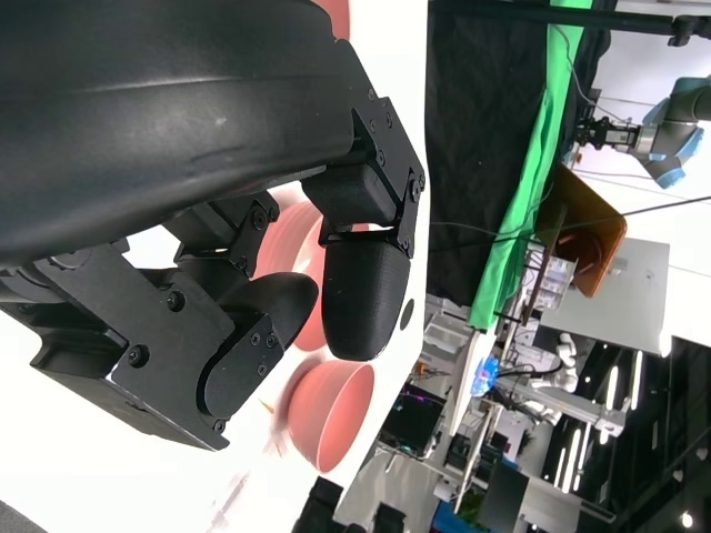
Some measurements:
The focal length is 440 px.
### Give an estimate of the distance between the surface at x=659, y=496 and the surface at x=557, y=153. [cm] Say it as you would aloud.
four hundred sixty centimetres

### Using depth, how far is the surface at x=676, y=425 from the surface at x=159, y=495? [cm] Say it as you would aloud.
five hundred fifty-seven centimetres

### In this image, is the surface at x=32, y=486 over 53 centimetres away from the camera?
no

